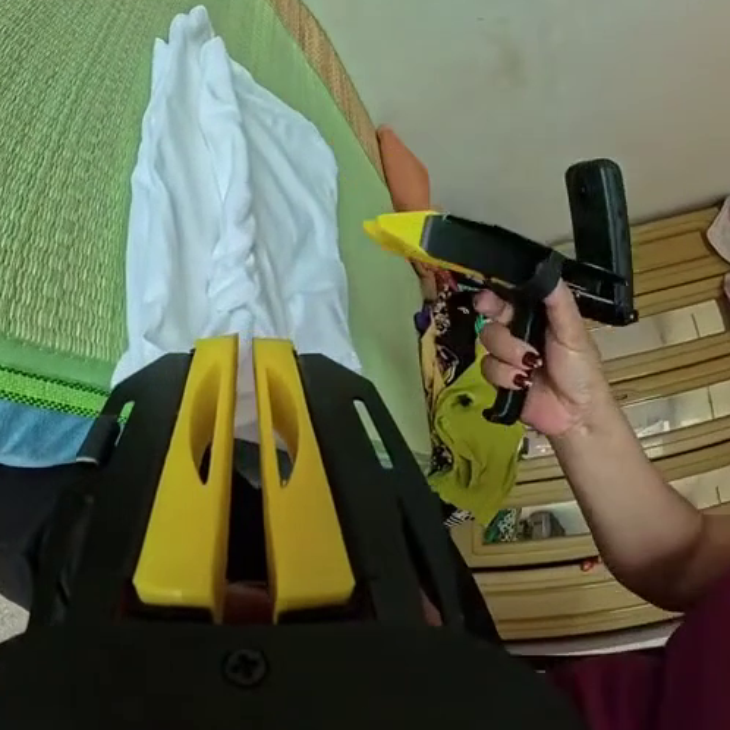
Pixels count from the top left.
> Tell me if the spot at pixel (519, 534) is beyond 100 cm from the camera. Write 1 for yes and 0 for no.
1
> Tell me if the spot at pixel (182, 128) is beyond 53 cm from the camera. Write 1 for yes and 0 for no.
0
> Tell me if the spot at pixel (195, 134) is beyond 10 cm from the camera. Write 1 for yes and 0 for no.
1
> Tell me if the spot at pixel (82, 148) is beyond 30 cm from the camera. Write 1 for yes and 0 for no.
0
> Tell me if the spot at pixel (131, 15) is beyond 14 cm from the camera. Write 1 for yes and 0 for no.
1
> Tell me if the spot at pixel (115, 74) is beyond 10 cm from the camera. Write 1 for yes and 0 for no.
1
